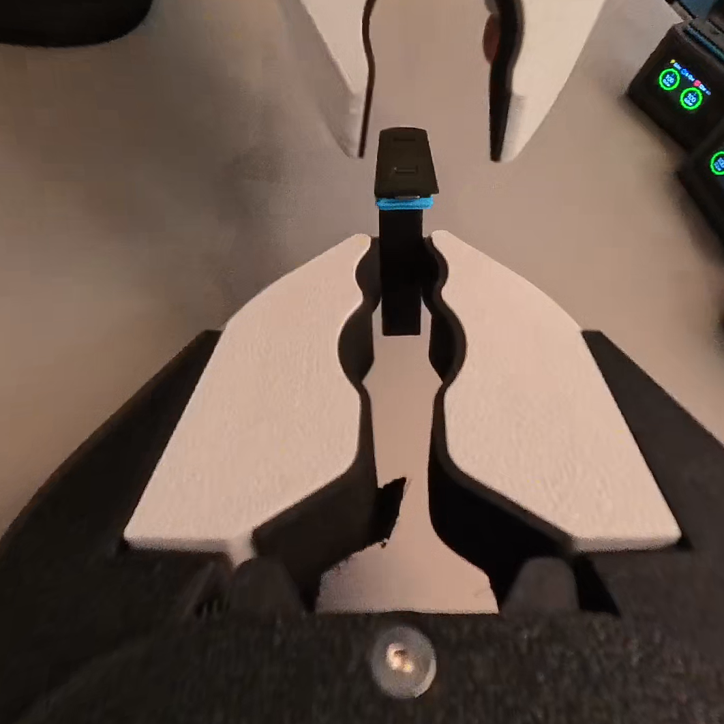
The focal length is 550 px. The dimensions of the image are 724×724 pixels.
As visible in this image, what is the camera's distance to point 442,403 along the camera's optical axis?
0.271 feet

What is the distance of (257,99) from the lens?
0.824ft

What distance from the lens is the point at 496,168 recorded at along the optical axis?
266mm

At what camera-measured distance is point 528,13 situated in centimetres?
10.7

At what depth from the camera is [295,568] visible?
76 mm

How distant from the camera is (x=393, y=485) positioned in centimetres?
18.7

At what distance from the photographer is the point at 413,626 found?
56 mm

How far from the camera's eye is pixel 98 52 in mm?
242

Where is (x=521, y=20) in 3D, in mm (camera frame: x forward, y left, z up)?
(108, -36, 76)

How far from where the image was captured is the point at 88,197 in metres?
0.210

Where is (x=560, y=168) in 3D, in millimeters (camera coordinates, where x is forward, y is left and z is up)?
(277, -109, 106)

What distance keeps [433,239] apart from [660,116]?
288 millimetres

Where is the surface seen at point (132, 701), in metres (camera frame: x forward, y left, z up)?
(0.054, 0.019, -0.028)
